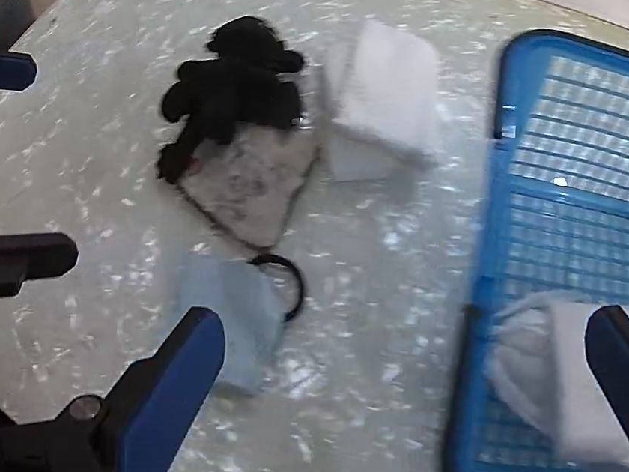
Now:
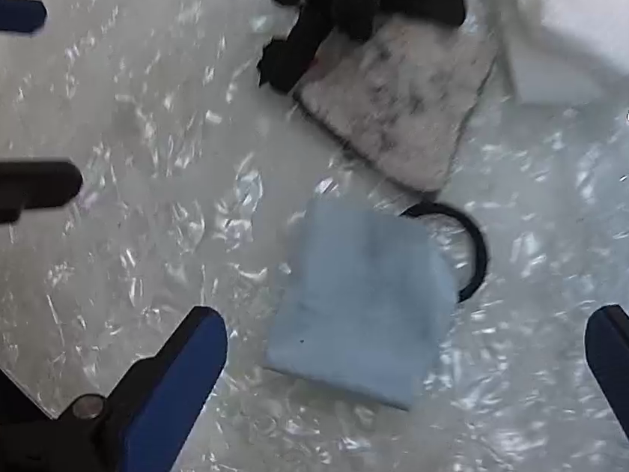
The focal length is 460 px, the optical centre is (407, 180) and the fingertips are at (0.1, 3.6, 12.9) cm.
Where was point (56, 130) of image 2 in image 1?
[18, 210]
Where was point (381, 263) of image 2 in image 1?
[231, 298]
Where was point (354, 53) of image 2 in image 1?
[220, 153]
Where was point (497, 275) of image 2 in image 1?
[314, 304]
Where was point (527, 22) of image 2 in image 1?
[330, 120]
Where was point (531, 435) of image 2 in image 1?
[348, 420]
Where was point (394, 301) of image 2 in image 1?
[238, 320]
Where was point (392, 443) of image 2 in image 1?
[246, 425]
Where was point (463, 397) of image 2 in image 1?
[293, 391]
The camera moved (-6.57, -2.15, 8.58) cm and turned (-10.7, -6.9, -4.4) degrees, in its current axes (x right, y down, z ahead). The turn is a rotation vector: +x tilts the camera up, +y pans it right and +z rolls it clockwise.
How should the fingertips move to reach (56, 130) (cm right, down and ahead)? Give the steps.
In image 1: (18, 210)
Lens distortion: too large to triangulate
Depth ≈ 22.1 cm
Right of the camera ≈ -21.7 cm
Down from the camera ≈ -3.1 cm
Offset = (right, down, depth) - fingertips = (-21.7, -3.1, 22.1) - (0.1, 3.6, 12.9) = (-21.8, -6.7, 9.2) cm
If I closed now, would that point be between the fingertips? no
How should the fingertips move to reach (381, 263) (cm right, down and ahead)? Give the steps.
In image 1: (231, 298)
Lens distortion: too large to triangulate
Depth ≈ 18.4 cm
Right of the camera = (x - centre x) × depth / focal length = (381 - 407) × 18.4 / 460 = -1.0 cm
Down from the camera = (y - centre y) × depth / focal length = (263 - 180) × 18.4 / 460 = 3.3 cm
Offset = (right, down, depth) - fingertips = (-1.0, 3.3, 18.4) - (0.1, 3.6, 12.9) = (-1.1, -0.3, 5.5) cm
If I closed now, would that point be between the fingertips? no
